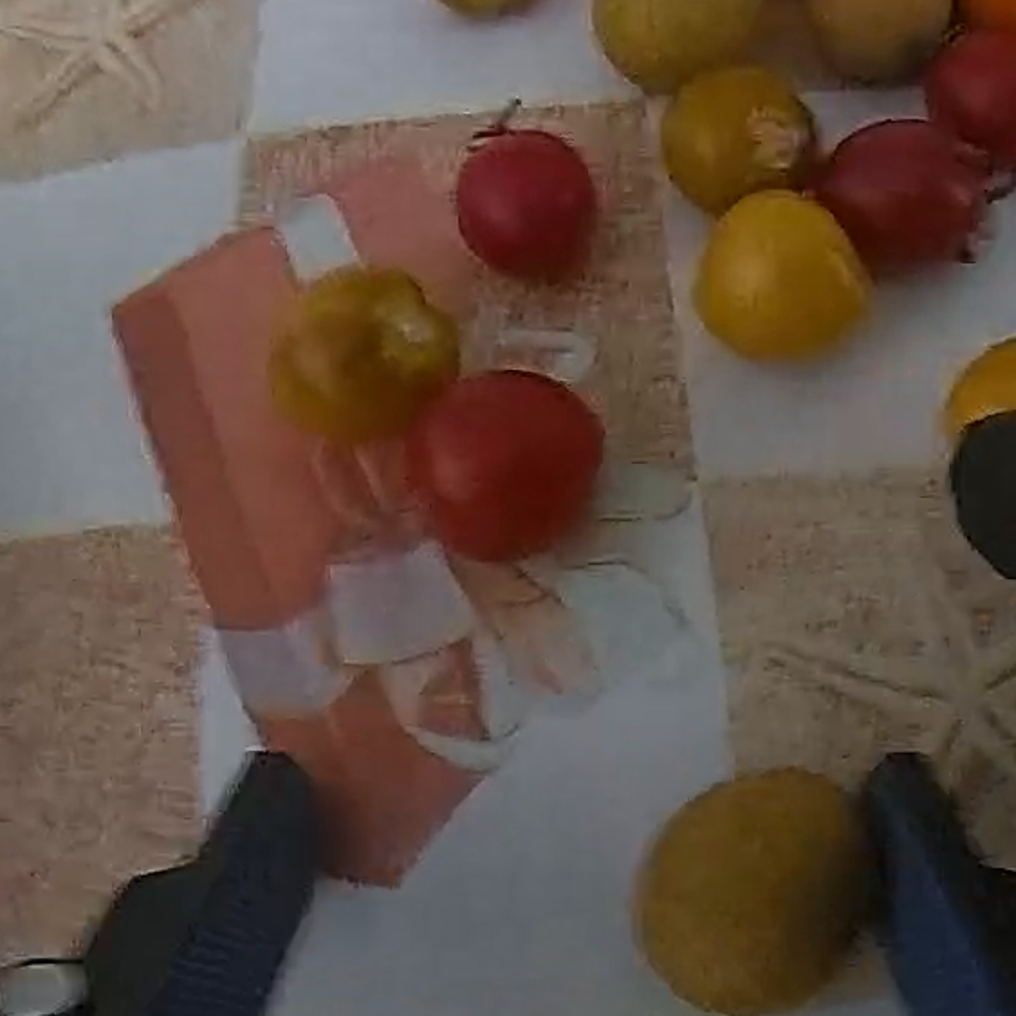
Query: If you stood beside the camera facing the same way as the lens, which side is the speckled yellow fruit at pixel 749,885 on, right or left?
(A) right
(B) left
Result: A
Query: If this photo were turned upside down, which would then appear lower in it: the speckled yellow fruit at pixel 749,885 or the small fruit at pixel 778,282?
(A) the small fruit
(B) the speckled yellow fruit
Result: A
